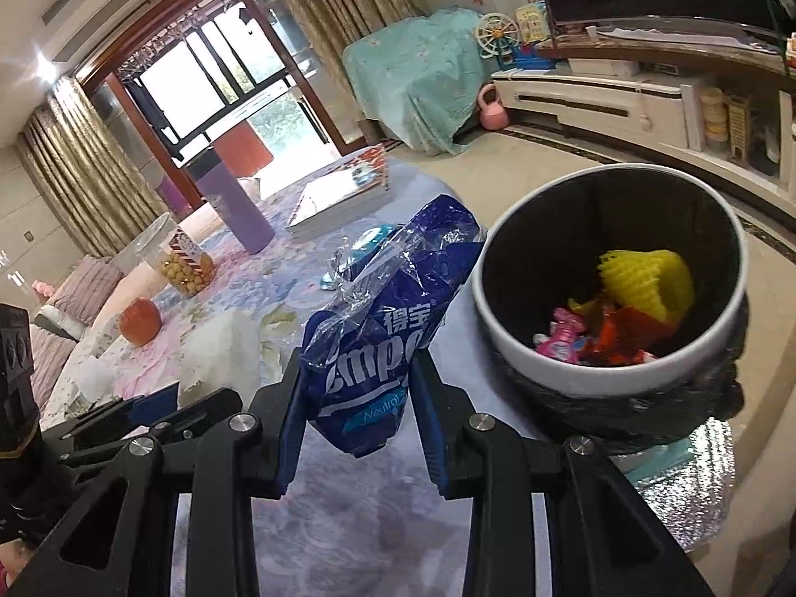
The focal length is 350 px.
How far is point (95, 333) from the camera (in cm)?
146.8
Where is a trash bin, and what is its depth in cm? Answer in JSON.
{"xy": [542, 251], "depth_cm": 26.2}
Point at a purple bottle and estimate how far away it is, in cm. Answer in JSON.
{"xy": [211, 175], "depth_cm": 49.8}
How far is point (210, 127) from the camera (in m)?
3.44
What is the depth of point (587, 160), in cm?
107.3
